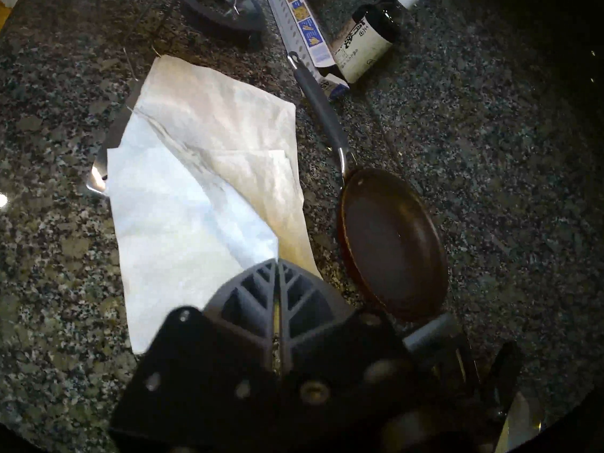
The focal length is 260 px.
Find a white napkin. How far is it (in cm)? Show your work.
Position in the image: (218, 150)
Endpoints: (112, 210), (299, 183)
Size in the image = sqrt((299 - 112)^2 + (210 - 183)^2) = 189 px
Real size ≈ 17.2 cm
Depth = focal length * real size / size in the image = 260 * 17.2 / 189 = 23.7 cm
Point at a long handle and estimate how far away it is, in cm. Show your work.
Position in the image: (313, 91)
Endpoints: (293, 51), (345, 154)
Size in the image = sqrt((345 - 293)^2 + (154 - 51)^2) = 115 px
Real size ≈ 15.9 cm
Depth = focal length * real size / size in the image = 260 * 15.9 / 115 = 35.9 cm
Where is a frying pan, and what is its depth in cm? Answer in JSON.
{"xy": [394, 253], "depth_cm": 35.3}
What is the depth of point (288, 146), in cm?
29.6
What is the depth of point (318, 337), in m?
0.067
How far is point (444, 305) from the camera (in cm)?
37.9
